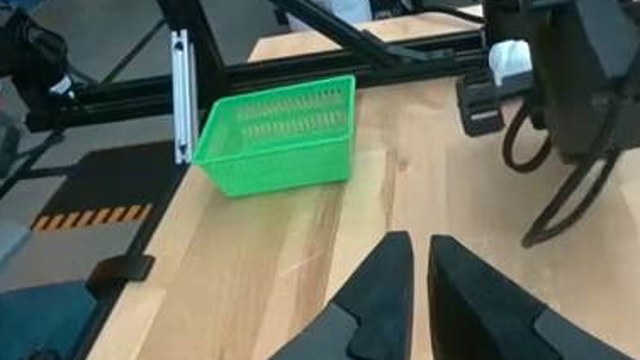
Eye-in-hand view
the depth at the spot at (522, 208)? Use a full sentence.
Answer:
Along the camera's viewing axis, the spot at (522, 208) is 436 mm out.
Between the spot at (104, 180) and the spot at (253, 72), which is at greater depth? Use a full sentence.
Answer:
Checking the spot at (104, 180) against the spot at (253, 72), the farther from the camera turns out to be the spot at (104, 180).
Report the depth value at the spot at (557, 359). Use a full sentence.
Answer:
Measured from the camera, the spot at (557, 359) is 59 mm away.
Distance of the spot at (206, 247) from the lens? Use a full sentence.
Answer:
The distance from the camera to the spot at (206, 247) is 507 mm.
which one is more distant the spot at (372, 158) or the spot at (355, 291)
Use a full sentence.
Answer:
Out of the spot at (372, 158) and the spot at (355, 291), the one further from the camera is the spot at (372, 158).
